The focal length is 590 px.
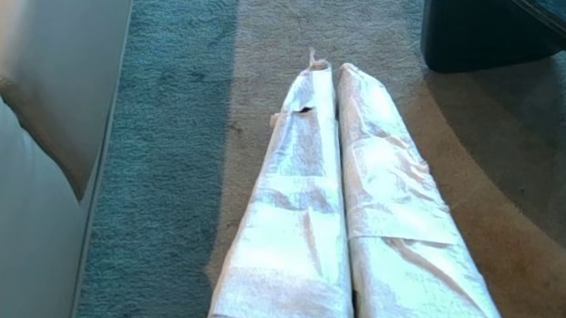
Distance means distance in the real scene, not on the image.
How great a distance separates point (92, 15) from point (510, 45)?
60.3 centimetres

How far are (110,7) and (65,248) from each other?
253 millimetres

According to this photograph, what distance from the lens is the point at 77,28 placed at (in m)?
0.523

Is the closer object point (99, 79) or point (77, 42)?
point (77, 42)

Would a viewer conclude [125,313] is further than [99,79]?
Yes

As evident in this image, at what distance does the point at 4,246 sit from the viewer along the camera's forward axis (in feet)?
1.346

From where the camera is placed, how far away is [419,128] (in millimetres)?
867

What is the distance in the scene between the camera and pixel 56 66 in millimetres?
480

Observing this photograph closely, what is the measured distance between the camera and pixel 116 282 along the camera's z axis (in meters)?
0.762

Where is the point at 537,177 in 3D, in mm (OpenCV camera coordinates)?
(361, 25, 848)

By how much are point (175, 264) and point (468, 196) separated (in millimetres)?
407

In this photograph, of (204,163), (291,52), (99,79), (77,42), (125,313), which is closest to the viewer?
(77,42)

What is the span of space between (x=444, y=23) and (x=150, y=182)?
462mm

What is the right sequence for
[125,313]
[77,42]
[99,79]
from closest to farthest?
1. [77,42]
2. [99,79]
3. [125,313]

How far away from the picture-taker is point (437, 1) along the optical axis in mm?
767

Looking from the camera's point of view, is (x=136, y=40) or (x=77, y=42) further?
(x=136, y=40)

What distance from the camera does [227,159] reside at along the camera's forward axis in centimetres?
84.2

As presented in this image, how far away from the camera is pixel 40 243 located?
0.479 metres

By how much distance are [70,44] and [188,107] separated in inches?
14.77

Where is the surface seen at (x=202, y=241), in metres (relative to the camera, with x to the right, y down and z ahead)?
(-0.107, 0.108, 0.789)

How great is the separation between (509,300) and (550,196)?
6.81 inches

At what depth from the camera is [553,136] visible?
0.867 m

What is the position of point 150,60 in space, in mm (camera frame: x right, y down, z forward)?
(-210, -155, 921)
